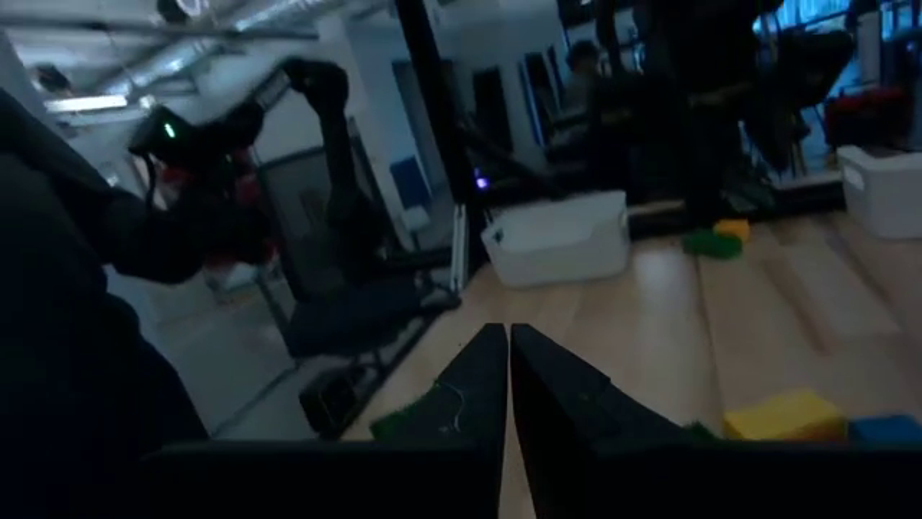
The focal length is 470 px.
left/right distance from the fingertips to the blue block at pixel (898,427)
I need it in inches.
9.0 inches right
how far till the fingertips are even with the blue block at pixel (898,427)
I need it in inches.
~4.4 inches
how far is the blue block at pixel (898,427) off the gripper line vertically in the hand cam
I need it in inches.
4.7 inches down
